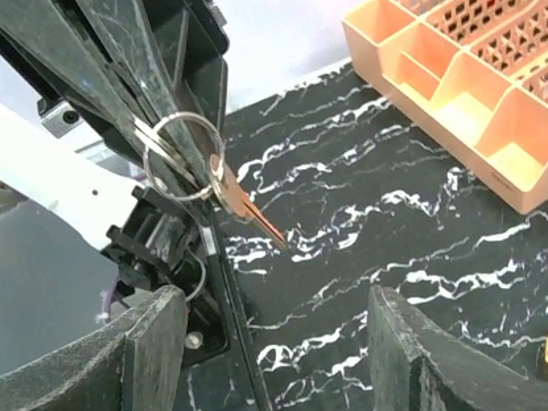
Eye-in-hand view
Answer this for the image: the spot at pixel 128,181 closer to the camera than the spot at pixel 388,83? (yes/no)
Yes.

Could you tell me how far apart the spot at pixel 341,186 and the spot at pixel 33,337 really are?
Just about 411 mm.

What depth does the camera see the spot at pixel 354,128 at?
Roughly 733 mm.

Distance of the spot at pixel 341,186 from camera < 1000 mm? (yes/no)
Yes.

